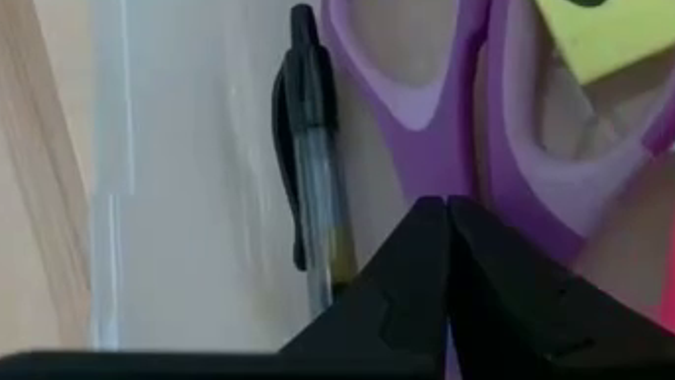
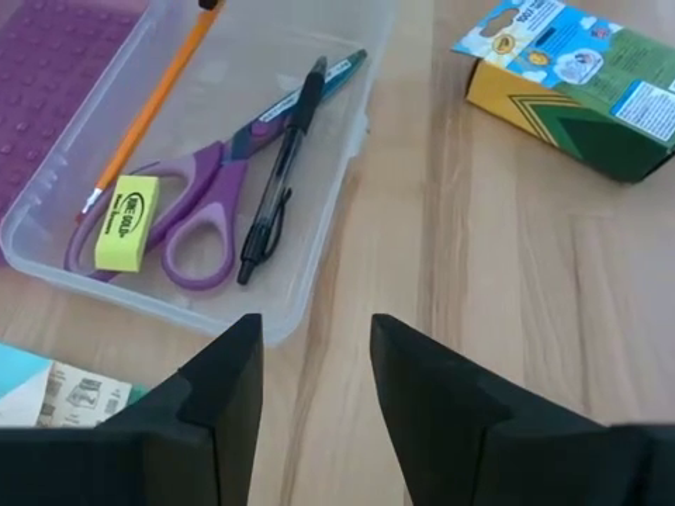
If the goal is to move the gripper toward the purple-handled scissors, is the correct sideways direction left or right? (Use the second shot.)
left
